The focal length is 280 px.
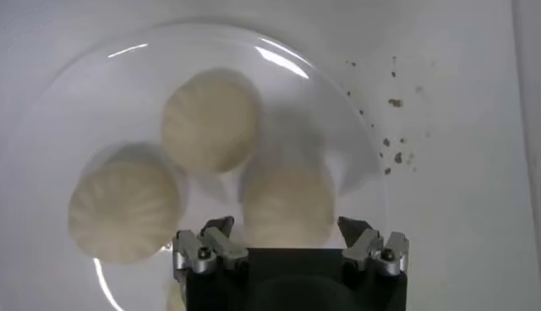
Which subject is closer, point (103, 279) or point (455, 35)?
point (103, 279)

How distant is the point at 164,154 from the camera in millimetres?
237

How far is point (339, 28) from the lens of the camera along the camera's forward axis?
0.271 meters

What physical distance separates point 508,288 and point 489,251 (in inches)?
1.70

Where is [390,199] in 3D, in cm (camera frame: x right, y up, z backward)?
(11.4, -4.1, -26.9)

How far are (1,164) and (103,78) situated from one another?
0.109 metres

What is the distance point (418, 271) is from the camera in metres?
0.271

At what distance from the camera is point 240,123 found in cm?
24.0

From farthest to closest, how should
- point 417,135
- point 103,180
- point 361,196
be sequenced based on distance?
point 417,135 → point 361,196 → point 103,180

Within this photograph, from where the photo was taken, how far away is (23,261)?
0.689ft

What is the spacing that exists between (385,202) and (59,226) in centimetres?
27.4

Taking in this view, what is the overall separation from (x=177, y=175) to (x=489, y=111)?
1.054 feet

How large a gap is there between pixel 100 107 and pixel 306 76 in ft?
0.572

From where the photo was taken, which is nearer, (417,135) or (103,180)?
(103,180)

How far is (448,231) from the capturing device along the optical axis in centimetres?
27.7

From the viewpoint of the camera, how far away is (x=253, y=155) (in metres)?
0.248

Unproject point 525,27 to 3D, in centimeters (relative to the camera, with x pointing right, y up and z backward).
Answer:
(27.3, 14.0, -29.9)

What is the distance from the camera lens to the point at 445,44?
287mm

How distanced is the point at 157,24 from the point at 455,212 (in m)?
0.340

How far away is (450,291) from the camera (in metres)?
0.274

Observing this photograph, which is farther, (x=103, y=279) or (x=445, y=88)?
(x=445, y=88)

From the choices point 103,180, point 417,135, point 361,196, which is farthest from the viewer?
point 417,135

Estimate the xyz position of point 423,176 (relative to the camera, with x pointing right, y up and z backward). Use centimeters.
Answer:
(15.1, -2.0, -27.7)
